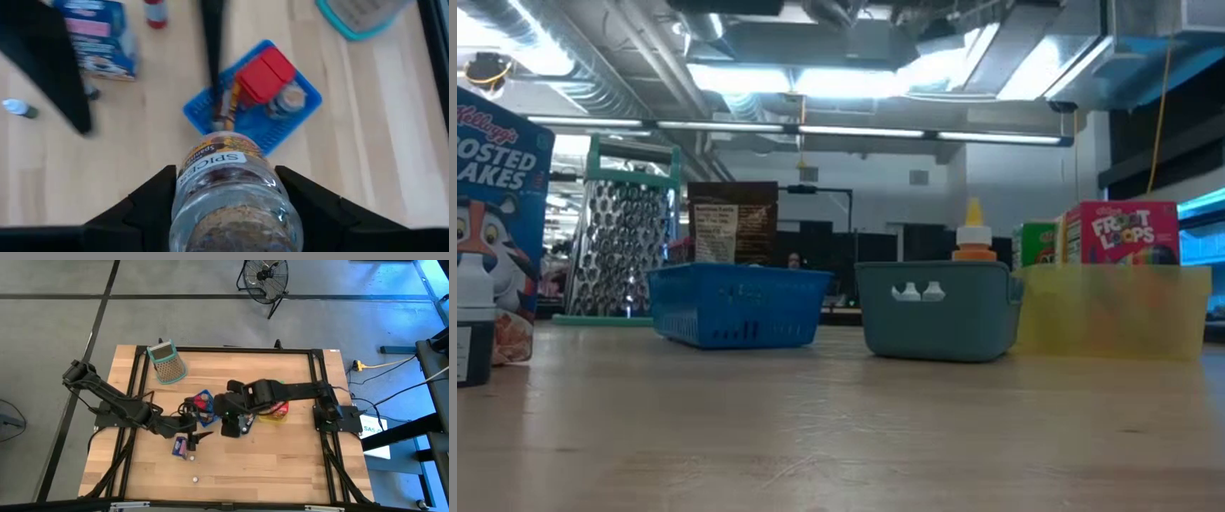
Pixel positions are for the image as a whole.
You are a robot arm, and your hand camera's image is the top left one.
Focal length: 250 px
Question: Which lies nearer to the arm's fingertips, the spice jar at (232,202) or the blue basket at (298,116)?
Answer: The spice jar

Question: Moving forward 10 cm along where it's aimed, does the hand stay short of the red box at (265,77)? True or false?
Answer: True

Question: the move, not forward, that aims the claw at the red box at (265,77)?
Answer: Right 6.1 cm and up 1.8 cm

